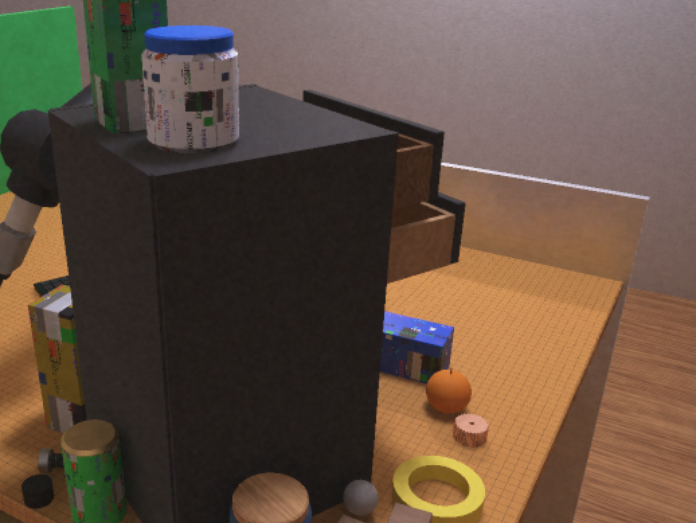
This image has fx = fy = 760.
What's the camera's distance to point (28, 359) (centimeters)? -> 120.3
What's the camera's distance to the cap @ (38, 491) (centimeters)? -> 89.3
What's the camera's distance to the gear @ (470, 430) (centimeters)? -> 106.3
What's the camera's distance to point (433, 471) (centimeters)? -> 99.5
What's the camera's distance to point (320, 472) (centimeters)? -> 90.1
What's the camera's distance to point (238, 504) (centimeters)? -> 76.3
